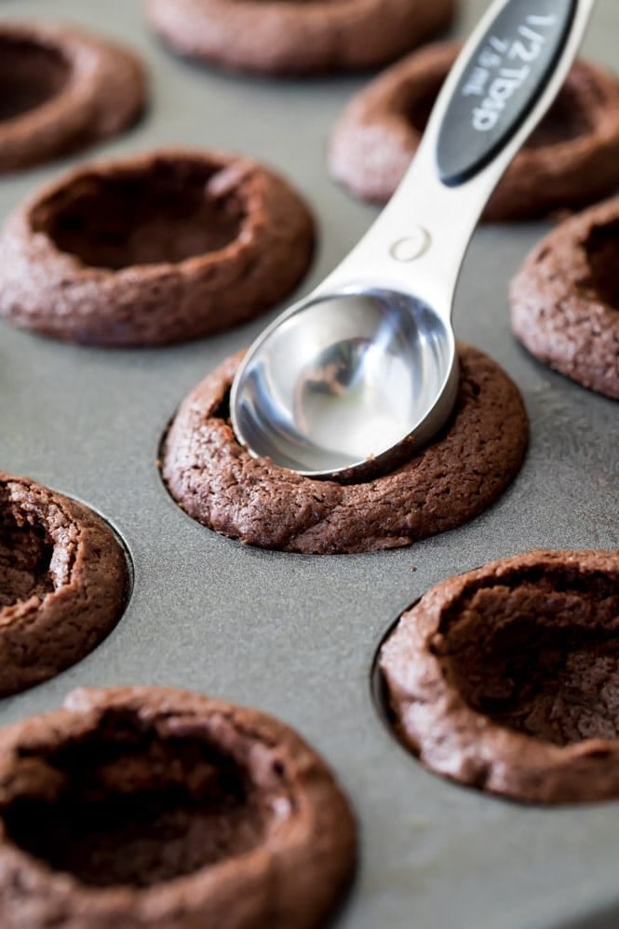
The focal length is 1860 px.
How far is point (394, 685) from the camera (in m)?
0.22
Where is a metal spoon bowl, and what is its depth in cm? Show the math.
Location: (346, 383)
Edge pixels: (236, 428), (452, 339)
Span in pixels = √((452 - 236)² + (428 - 339)²) = 234 px
Physical span ≈ 3.2 cm
Depth = focal length × physical span / span in pixels = 1860 × 3.2 / 234 = 25.4 cm
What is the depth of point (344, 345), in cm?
25.5
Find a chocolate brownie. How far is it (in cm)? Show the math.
Location: (337, 504)
Edge pixels: (169, 488), (521, 457)
Span in pixels = √((521 - 169)² + (488 - 457)²) = 353 px
Physical span ≈ 4.7 cm
Depth = focal length × physical span / span in pixels = 1860 × 4.7 / 353 = 24.8 cm
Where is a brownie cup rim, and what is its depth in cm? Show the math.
Location: (351, 491)
Edge pixels: (161, 471), (524, 454)
Span in pixels = √((524 - 161)² + (471 - 454)²) = 363 px
Physical span ≈ 4.9 cm
Depth = focal length × physical span / span in pixels = 1860 × 4.9 / 363 = 25.1 cm
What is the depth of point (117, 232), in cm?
29.8
